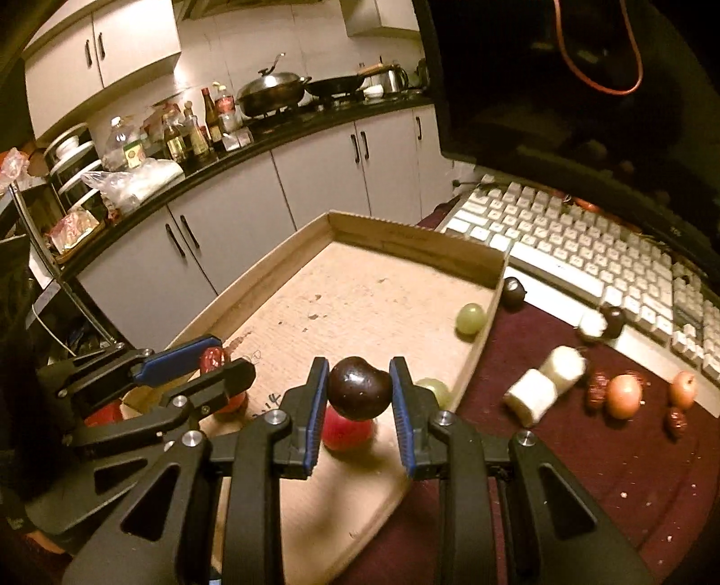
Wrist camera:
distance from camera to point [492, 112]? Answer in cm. Maybe 25.8 cm.
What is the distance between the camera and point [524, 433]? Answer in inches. I'd say 2.6 in.
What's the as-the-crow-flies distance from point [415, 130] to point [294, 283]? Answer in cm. Roughly 126.5 cm in a straight line.
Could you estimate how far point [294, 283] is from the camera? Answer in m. Estimated at 0.281 m.
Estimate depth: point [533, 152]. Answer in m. Point [533, 152] sits about 0.257 m away.
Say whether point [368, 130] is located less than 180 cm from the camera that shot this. Yes.
